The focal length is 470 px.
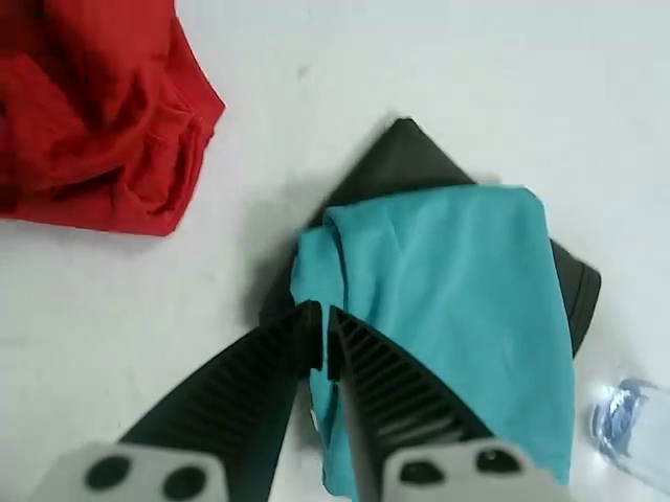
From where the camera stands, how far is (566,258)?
0.290 meters

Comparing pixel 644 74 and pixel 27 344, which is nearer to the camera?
pixel 27 344

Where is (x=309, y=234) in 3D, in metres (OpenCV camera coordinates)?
(-0.017, -0.008, 0.224)

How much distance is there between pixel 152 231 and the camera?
23.3 cm

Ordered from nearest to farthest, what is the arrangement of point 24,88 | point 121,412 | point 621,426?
point 24,88 < point 121,412 < point 621,426

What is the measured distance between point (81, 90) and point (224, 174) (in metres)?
0.074

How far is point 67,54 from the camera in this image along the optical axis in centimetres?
21.0

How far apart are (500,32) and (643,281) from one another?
19.5 cm

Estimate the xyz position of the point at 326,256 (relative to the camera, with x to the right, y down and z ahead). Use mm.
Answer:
(-9, 2, 218)

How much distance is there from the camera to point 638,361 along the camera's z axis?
0.330m

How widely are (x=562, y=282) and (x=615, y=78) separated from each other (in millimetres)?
147

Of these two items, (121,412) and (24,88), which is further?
(121,412)

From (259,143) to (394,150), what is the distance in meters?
0.074

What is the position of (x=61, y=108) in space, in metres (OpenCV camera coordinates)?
(-0.128, -0.065, 0.214)

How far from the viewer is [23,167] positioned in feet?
0.678

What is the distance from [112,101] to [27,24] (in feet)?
0.175

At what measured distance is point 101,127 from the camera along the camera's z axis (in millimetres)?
217

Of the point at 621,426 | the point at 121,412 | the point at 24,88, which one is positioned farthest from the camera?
the point at 621,426

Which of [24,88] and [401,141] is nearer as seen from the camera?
[24,88]

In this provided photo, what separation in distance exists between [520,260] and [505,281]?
1.5 centimetres

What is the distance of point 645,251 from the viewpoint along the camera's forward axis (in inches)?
12.96

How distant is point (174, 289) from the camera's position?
24.5 cm

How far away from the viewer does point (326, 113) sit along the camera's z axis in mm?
265
